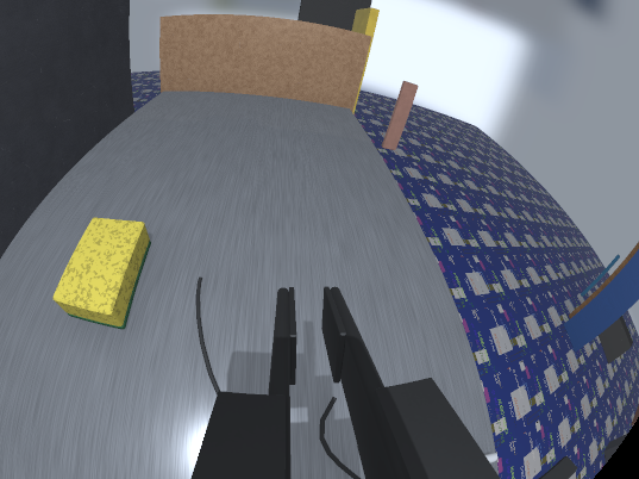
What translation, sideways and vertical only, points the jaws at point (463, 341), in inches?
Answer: 7.4 inches to the right and 4.4 inches down, roughly.
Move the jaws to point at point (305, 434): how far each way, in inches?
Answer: The move is 0.1 inches to the right and 5.1 inches down.
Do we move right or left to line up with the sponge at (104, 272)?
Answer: That's left.
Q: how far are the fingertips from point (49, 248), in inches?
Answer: Approximately 12.8 inches.
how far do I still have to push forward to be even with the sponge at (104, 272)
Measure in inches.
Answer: 2.6 inches in the pointing direction.
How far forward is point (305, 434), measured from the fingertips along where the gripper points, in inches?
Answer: It's 0.5 inches.
